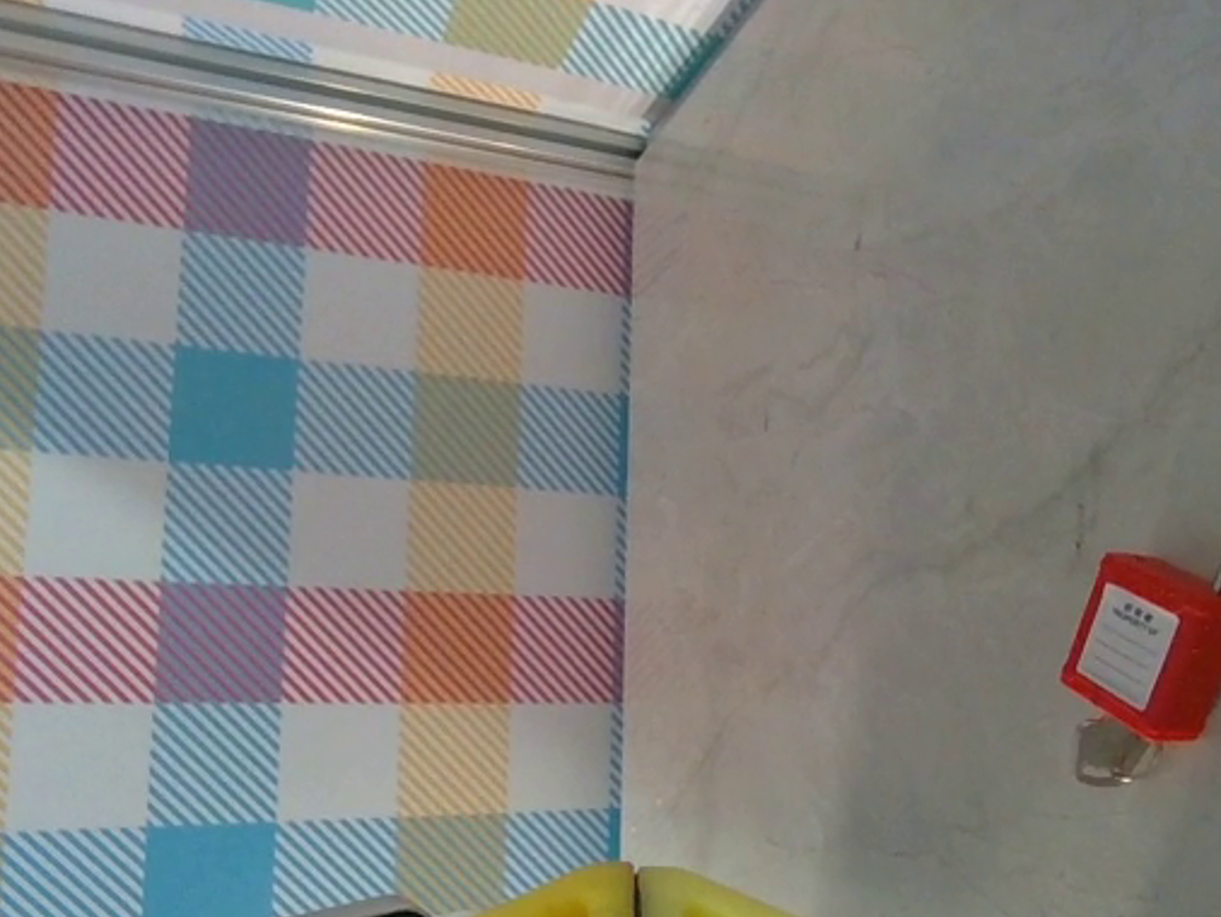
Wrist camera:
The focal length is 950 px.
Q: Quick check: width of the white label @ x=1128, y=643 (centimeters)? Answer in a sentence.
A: From the image, the width of the white label @ x=1128, y=643 is estimated at 2.3 cm.
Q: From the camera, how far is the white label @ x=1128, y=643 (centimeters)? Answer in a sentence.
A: The white label @ x=1128, y=643 has a depth from the camera of 28.0 cm.
